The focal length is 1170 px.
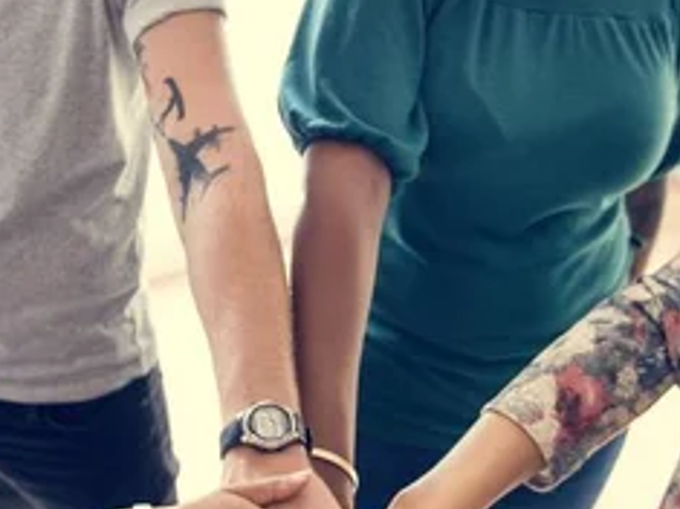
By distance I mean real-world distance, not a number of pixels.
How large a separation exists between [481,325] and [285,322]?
0.34m

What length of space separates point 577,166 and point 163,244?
6.06 feet

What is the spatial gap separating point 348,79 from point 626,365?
1.45ft

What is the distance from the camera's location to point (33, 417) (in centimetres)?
151

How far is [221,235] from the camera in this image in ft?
4.24

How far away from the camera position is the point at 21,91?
136 centimetres

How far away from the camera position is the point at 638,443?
2.75 metres

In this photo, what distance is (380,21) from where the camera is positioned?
53.1 inches

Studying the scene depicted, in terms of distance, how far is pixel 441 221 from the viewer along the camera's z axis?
1.47 m

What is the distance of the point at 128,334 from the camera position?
1541mm

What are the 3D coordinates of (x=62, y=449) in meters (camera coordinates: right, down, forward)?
(-0.36, 0.25, 1.54)

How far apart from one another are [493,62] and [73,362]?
64 cm

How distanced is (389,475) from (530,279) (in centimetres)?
34

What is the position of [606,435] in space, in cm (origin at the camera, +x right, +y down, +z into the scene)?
(29, 19, 126)

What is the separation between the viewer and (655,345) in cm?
122

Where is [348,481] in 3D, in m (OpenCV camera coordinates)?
(0.01, 0.25, 1.31)

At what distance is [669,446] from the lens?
2.74m
